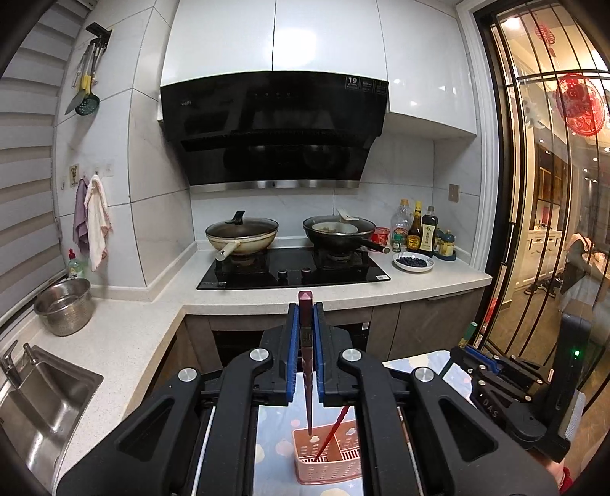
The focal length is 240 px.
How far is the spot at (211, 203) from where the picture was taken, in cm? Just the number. 119.4
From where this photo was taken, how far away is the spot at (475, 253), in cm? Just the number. 95.8
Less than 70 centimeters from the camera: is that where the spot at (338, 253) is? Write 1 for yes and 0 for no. 0
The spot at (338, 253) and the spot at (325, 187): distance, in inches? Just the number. 14.9
